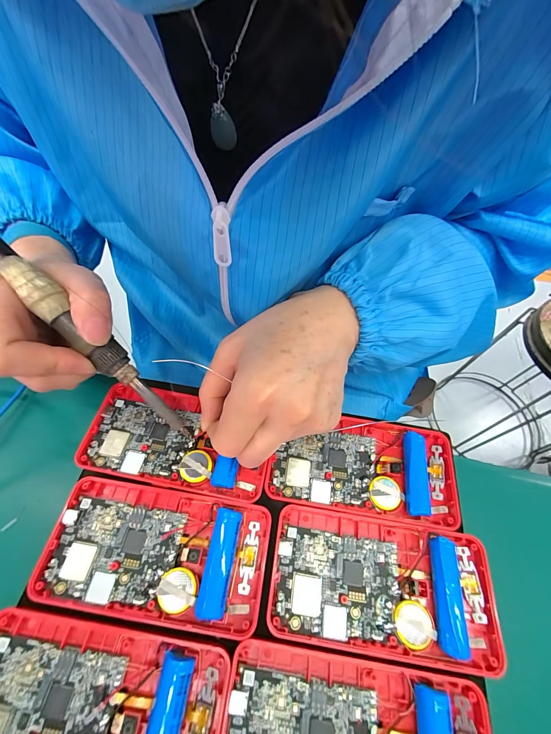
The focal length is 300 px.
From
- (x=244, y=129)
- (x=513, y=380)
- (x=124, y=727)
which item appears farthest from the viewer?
(x=513, y=380)

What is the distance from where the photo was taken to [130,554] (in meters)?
0.170

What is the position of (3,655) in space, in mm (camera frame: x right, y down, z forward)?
(-131, 139, 145)

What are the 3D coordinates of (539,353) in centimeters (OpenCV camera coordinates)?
(59.2, -3.0, 67.7)

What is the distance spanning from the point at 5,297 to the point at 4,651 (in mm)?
175

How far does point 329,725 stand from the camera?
0.138 metres

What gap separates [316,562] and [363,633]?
1.48 inches

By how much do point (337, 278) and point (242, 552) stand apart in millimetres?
177

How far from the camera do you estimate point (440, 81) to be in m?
0.131

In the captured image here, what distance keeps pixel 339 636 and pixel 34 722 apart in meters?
0.143

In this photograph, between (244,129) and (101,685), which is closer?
(101,685)

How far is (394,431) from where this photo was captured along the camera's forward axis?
21.5cm

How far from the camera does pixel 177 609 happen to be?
0.155m

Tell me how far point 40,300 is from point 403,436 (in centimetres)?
23.5

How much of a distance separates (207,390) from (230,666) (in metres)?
0.139

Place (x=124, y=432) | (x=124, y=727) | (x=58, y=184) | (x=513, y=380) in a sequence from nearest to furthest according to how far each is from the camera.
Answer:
(x=124, y=727) < (x=124, y=432) < (x=58, y=184) < (x=513, y=380)

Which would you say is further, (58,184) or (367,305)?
(58,184)

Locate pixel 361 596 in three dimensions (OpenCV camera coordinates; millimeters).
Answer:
(47, 125, 164)

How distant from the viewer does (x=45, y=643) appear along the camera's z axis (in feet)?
0.487

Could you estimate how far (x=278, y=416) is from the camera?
0.492 ft

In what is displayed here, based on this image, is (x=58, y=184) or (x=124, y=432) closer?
(x=124, y=432)

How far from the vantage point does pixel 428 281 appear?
0.612 ft

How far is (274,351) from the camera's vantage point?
0.522ft
